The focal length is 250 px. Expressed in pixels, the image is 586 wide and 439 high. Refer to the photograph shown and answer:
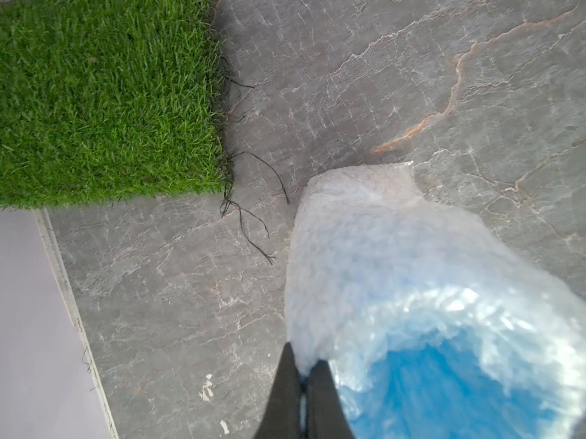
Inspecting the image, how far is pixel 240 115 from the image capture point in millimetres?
260

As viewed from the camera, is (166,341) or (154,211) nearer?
(154,211)

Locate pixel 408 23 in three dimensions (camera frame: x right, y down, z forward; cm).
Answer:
(10.6, -16.9, 22.2)

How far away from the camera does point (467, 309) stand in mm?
69

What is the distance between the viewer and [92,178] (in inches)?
10.13

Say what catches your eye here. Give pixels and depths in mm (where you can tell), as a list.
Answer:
- light sky-blue plastic goblet (437, 383)
- grey counter (361, 76): 235 mm

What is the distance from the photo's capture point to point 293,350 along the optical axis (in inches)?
3.16

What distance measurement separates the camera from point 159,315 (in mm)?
314

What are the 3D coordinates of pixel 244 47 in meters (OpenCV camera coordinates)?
(-0.049, -0.164, 0.249)

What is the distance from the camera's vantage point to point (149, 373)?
1.086 ft

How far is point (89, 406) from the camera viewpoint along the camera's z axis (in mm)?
361

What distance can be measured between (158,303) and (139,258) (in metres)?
0.06

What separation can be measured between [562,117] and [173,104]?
1.144ft

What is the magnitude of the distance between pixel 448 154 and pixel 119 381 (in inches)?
18.86

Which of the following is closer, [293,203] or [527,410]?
[527,410]

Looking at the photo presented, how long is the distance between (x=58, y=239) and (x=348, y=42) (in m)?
0.41

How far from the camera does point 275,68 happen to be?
0.25 m

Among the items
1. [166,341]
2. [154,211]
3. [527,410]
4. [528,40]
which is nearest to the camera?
[527,410]
